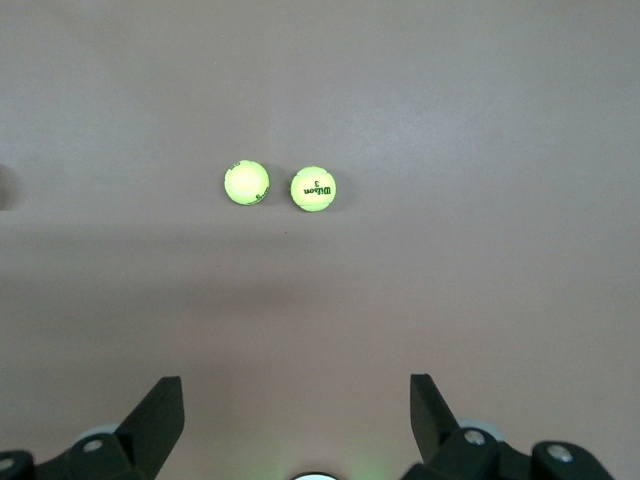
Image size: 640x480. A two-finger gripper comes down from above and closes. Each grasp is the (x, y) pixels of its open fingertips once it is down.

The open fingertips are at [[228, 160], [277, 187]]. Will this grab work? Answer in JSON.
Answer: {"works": true}

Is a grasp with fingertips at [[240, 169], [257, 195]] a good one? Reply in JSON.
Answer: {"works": false, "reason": "too_narrow"}

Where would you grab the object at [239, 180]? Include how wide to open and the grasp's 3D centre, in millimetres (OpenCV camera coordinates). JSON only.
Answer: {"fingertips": [[246, 154], [250, 209]], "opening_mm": 85, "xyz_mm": [-113, -91, 597]}

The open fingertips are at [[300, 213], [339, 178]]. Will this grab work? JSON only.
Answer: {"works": true}

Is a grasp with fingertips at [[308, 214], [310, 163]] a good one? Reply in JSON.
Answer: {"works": true}

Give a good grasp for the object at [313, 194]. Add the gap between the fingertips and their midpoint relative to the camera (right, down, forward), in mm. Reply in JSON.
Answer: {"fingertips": [[298, 164], [327, 213]], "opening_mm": 87, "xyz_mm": [-14, -81, 596]}

